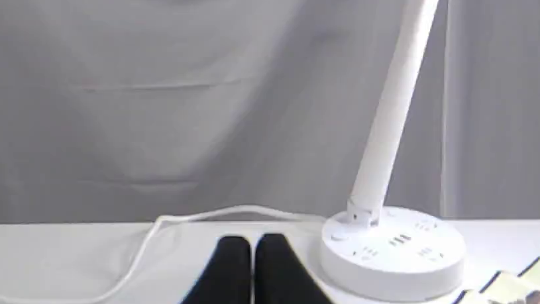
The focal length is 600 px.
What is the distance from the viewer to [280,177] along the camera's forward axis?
150.0 centimetres

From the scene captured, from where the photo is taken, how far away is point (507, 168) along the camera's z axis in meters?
1.475

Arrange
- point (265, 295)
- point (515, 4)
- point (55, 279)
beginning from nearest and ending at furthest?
point (265, 295), point (55, 279), point (515, 4)

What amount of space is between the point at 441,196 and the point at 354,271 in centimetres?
94.9

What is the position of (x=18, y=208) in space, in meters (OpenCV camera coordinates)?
(-0.662, 0.148, 1.555)

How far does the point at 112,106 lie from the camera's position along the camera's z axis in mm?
1477

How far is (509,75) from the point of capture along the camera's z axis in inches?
56.04

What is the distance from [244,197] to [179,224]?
798 millimetres

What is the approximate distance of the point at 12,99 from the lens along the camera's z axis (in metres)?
1.473

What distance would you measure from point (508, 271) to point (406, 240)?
0.346ft

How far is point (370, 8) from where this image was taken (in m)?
1.398

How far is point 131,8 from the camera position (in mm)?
1416

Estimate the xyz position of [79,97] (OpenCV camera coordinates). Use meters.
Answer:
(-0.477, -0.136, 1.473)

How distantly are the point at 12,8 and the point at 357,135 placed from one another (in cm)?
89.0

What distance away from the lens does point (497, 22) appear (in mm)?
1392

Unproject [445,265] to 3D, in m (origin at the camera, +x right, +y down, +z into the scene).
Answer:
(0.164, 0.107, 0.574)

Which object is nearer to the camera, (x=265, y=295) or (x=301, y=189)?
(x=265, y=295)

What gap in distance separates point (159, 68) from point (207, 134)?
0.201 meters

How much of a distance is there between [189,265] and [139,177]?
3.048 ft

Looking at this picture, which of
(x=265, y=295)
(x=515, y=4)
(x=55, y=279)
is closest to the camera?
(x=265, y=295)

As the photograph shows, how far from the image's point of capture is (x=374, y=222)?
0.643 m

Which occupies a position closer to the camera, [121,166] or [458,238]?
[458,238]
